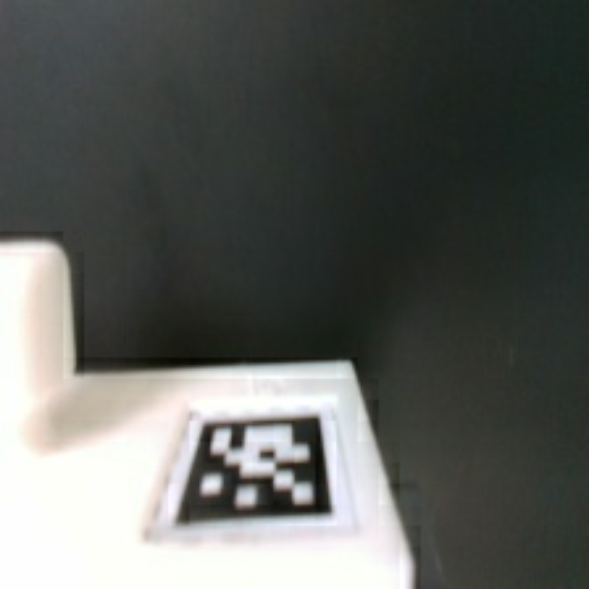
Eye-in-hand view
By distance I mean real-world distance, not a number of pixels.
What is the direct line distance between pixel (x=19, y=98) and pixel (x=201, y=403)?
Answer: It's about 0.055 meters.
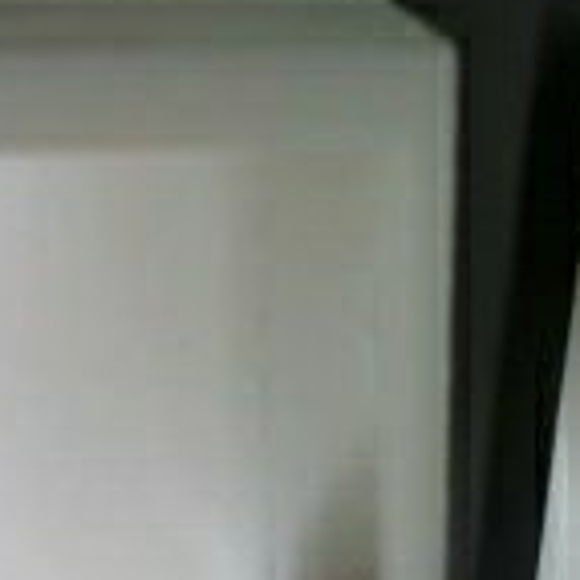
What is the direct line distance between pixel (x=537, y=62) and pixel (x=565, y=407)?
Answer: It's about 0.056 meters.
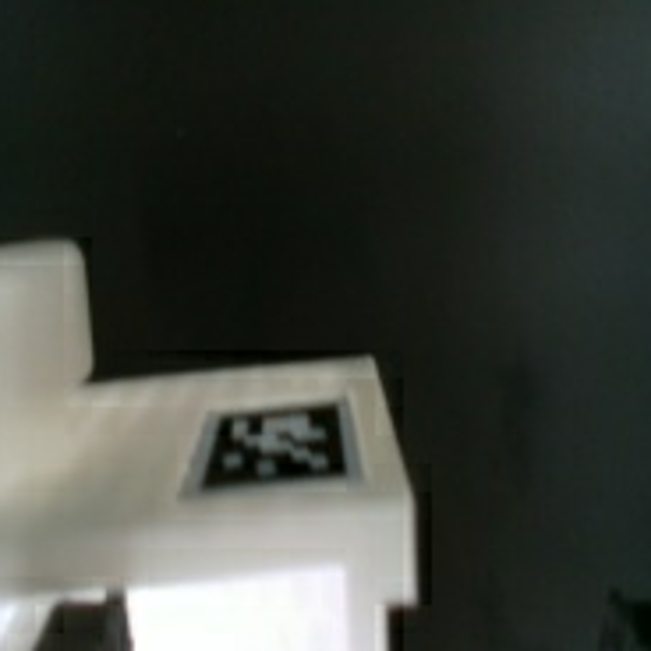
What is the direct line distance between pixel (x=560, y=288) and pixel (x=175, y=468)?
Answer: It's about 0.076 meters.
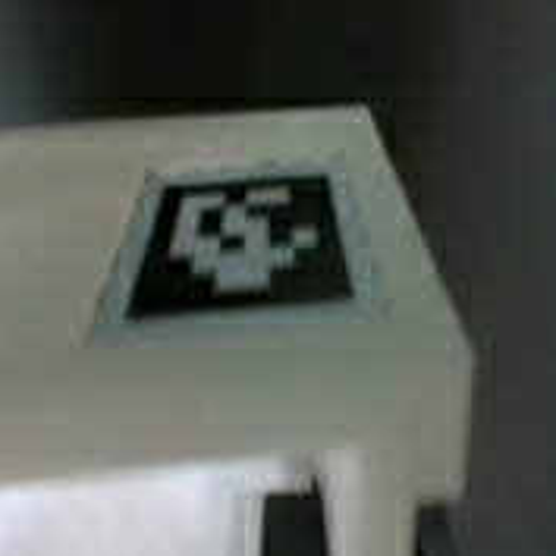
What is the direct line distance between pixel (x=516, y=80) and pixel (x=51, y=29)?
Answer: It's about 0.108 meters.
